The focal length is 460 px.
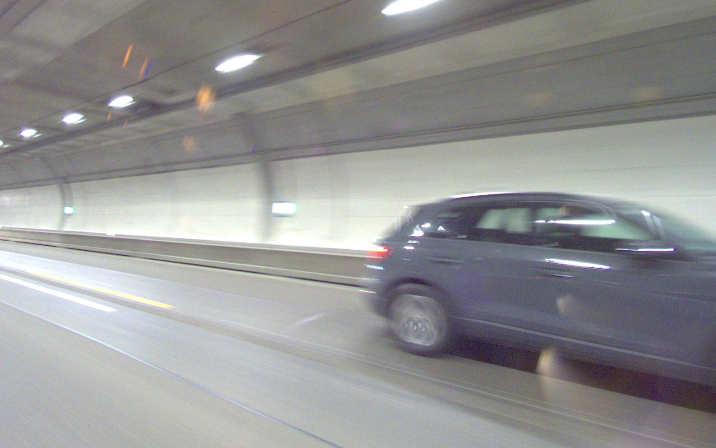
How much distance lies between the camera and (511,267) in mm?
3989

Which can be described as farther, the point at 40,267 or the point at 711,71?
the point at 40,267

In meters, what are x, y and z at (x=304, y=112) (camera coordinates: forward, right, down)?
(14.27, -1.68, -3.42)

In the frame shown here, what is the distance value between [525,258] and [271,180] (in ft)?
44.6

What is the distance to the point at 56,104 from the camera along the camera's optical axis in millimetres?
15325

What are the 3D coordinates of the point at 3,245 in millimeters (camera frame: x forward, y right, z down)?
(19012, -15413, 913)

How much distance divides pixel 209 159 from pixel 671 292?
56.5 feet

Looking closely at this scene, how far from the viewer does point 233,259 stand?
10.5 metres

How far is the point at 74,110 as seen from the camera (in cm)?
1597

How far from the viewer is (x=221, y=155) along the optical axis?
58.3 feet

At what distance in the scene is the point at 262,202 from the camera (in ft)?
55.9

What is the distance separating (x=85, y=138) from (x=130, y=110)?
7.23 m

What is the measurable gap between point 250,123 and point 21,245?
11688 millimetres

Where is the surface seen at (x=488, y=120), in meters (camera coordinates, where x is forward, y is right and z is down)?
(11.36, 3.17, -2.46)

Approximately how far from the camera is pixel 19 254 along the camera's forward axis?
49.5 ft

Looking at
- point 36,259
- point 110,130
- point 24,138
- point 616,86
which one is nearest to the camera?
point 616,86

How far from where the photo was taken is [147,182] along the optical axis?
2195 centimetres

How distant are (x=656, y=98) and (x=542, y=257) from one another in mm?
7395

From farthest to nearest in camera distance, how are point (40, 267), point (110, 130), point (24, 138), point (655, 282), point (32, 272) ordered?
point (24, 138)
point (110, 130)
point (40, 267)
point (32, 272)
point (655, 282)

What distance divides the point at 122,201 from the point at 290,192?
12.8m

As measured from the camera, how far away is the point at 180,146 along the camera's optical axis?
1893cm

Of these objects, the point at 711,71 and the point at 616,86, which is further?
the point at 616,86

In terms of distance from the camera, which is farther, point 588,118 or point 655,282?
point 588,118
